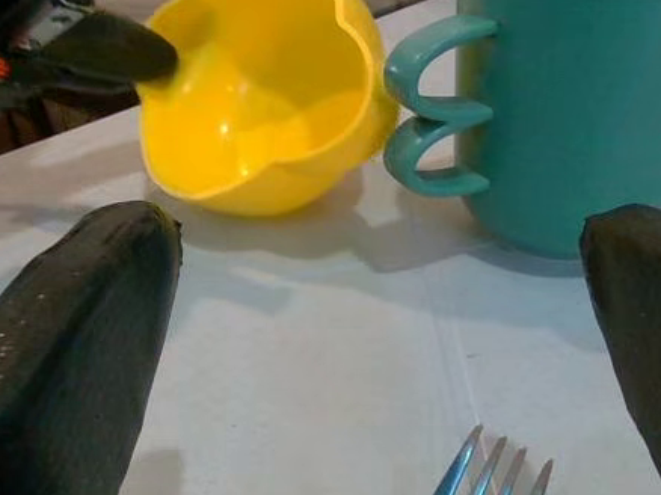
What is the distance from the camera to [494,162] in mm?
189

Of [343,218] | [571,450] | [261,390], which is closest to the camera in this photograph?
[571,450]

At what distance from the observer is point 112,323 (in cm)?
7.5

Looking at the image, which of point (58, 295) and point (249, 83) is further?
point (249, 83)

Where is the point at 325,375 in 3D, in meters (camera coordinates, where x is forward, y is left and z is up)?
(0.177, 0.001, -0.036)

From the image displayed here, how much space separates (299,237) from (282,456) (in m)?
0.099

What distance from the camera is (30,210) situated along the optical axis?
27.1 centimetres

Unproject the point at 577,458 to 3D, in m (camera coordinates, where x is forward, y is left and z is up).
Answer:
(0.141, -0.057, -0.049)

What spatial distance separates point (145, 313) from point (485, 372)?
0.358 ft

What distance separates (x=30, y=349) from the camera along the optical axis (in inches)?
2.51

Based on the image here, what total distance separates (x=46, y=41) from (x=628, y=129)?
19.7cm

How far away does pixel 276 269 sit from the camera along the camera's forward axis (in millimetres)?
221

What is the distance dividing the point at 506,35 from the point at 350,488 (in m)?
0.127

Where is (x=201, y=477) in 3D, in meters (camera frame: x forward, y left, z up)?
(0.155, 0.031, -0.056)

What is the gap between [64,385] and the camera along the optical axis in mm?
66

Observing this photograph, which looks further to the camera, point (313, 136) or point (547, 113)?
point (313, 136)

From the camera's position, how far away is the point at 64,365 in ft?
0.215

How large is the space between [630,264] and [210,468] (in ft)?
0.379

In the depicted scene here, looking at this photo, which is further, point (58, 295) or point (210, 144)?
point (210, 144)

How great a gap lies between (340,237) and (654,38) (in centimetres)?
12.6

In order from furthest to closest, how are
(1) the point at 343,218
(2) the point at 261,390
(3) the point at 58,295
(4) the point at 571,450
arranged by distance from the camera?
(1) the point at 343,218, (2) the point at 261,390, (4) the point at 571,450, (3) the point at 58,295

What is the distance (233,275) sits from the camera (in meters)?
0.222

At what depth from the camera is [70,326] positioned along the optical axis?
6.7cm
